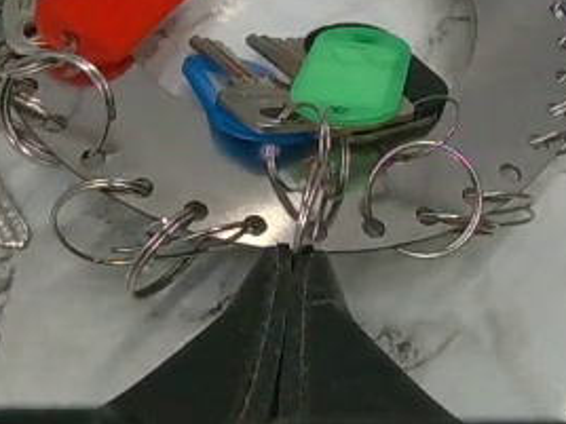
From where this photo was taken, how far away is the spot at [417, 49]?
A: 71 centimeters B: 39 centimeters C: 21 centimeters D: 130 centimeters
C
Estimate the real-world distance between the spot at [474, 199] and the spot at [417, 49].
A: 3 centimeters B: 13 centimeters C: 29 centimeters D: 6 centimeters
D
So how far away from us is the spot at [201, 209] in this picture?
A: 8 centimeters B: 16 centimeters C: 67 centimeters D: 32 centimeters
B
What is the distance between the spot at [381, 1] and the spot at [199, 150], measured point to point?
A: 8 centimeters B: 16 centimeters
A
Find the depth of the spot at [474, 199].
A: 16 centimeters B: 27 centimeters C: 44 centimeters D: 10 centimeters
A
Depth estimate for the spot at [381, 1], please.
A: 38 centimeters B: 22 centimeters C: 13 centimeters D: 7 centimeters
B
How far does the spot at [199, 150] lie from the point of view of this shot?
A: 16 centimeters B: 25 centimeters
A
